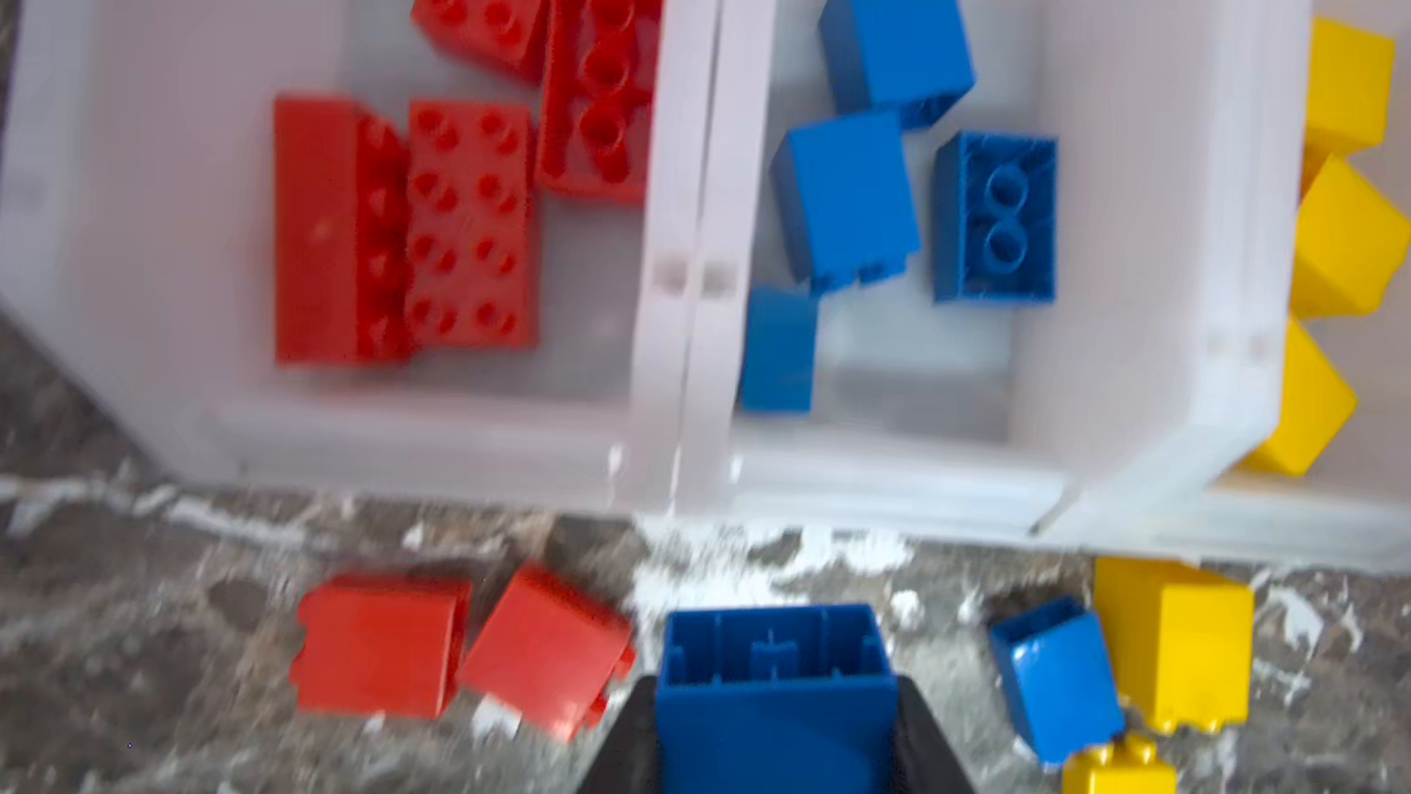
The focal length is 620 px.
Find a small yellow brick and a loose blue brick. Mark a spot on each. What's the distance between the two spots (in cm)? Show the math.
Small yellow brick: pixel (1118, 788), depth ≈ 20.5 cm
Loose blue brick: pixel (1053, 682), depth ≈ 20.1 cm
Gap in the image plane ≈ 4.1 cm
Depth gap = 20.5 - 20.1 = 0.4 cm
Straight-line distance = √(gap in the image plane² + depth gap²) = √(4.1² + 0.4²) = 4.1 cm
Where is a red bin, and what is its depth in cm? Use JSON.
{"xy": [50, 188], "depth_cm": 11.0}
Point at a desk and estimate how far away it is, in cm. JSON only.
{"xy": [147, 763], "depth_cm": 18.1}
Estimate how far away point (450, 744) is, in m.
0.19
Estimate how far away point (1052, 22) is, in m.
0.21
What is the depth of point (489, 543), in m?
0.19
